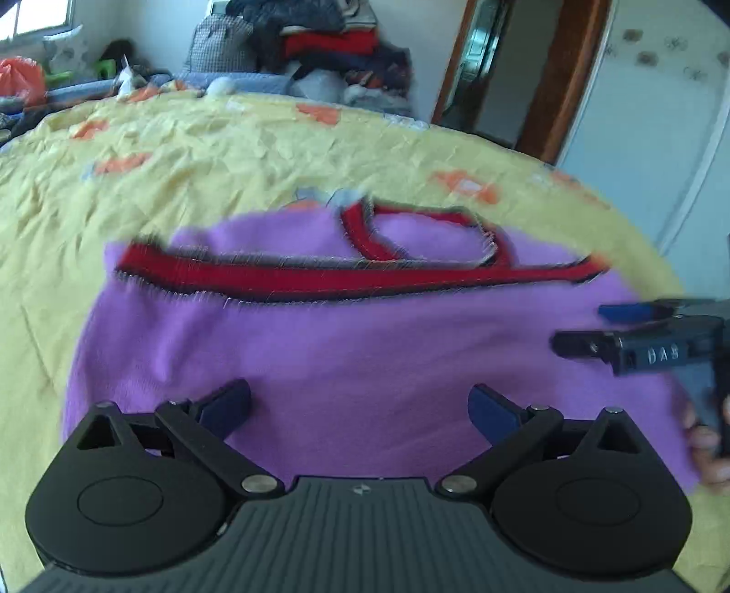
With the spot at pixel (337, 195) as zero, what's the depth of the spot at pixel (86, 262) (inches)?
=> -5.4
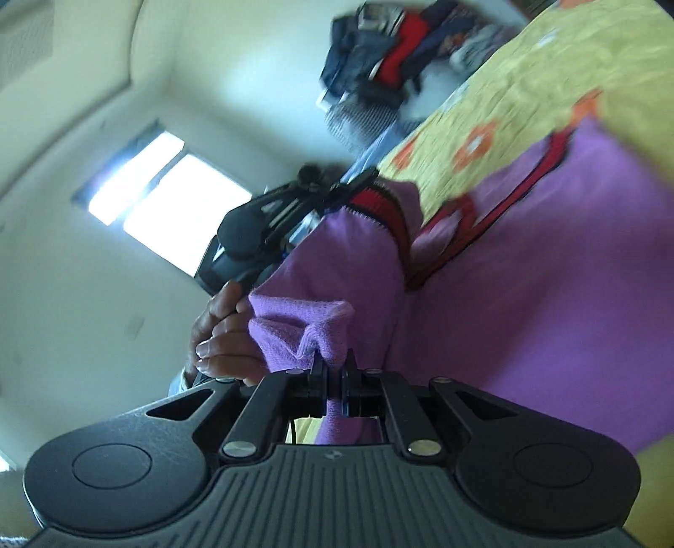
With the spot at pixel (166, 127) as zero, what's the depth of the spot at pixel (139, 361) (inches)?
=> -28.0
